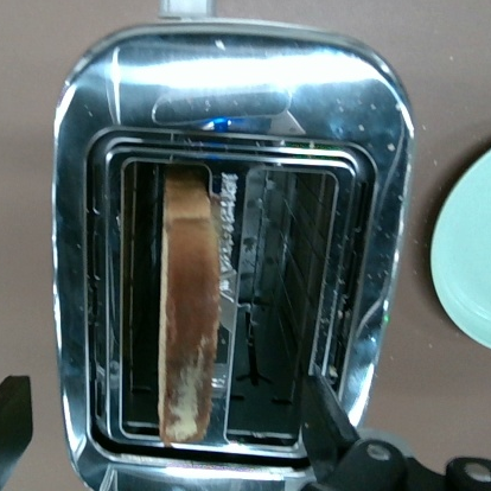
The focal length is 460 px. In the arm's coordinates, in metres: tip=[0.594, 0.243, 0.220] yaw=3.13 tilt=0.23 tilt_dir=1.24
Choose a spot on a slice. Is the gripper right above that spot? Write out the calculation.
Slice: pixel (189, 306)
Going straight down, the gripper lands at: (168, 384)
Gap right in the image: about 0.009 m
Gap up in the image: about 0.031 m
Image right, in the arm's axes = (cos(yaw), sin(yaw)) = (cos(3.13), sin(3.13)) = (-1.000, 0.012)
Image up, in the arm's axes = (-sin(yaw), cos(yaw)) = (-0.012, -1.000)
Move = gap right * image right + gap up * image up = 0.009 * (-1.000, 0.012) + 0.031 * (-0.012, -1.000) = (-0.009, -0.031) m
New position = tip + move = (0.594, 0.243) + (-0.009, -0.031) = (0.585, 0.212) m
Length of the move = sqrt((-0.009)^2 + (-0.031)^2) = 0.032 m
Lined up (within 0.02 m)? 0.032 >= 0.02, so no
